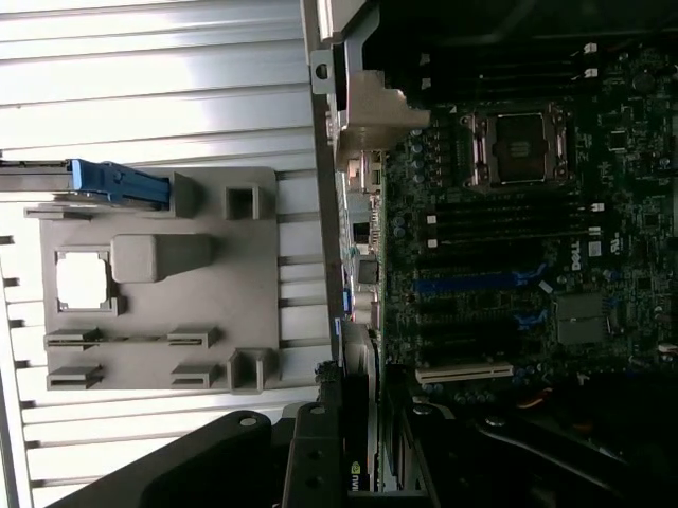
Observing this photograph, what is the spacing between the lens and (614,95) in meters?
0.369

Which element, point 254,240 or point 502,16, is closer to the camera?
point 502,16

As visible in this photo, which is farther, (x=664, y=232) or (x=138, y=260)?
(x=664, y=232)

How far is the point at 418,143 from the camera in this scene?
0.364 meters

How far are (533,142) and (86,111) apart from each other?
0.408 metres

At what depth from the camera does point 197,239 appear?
35.1cm

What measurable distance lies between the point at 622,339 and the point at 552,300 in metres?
0.078

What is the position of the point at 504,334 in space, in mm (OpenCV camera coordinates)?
(153, 70, 381)

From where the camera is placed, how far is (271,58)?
37.9 cm

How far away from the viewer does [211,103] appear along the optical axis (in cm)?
38.2

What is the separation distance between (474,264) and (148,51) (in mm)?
354

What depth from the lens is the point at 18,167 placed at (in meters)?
0.232

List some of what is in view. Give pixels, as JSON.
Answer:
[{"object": "gpu", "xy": [358, 413]}]

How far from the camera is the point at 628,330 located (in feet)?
1.259

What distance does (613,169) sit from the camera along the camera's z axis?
373 millimetres

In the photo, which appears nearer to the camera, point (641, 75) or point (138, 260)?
point (138, 260)

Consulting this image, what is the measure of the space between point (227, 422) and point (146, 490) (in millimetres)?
27

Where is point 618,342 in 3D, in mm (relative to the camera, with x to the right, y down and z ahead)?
(261, 78, 384)
